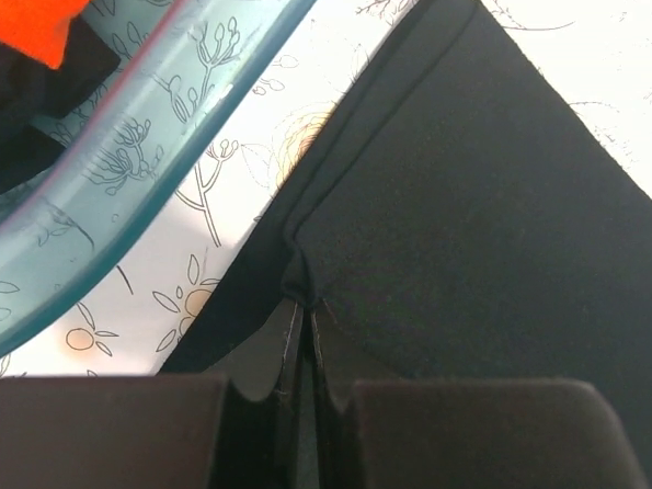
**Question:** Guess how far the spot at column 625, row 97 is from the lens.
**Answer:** about 17.8 cm

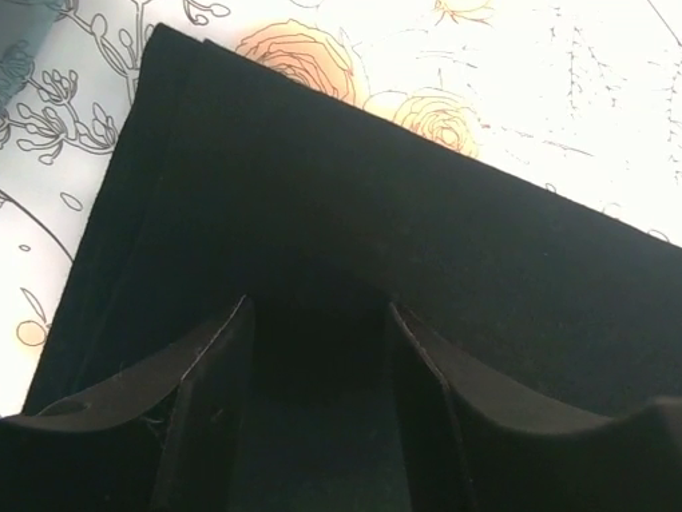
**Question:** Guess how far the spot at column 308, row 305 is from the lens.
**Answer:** about 15.7 cm

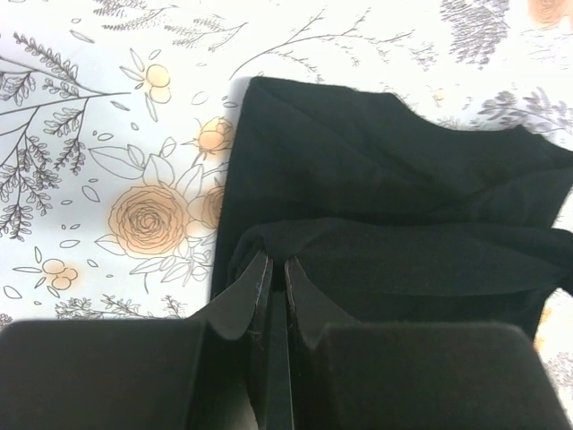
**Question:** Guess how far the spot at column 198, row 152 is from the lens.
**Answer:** about 18.0 cm

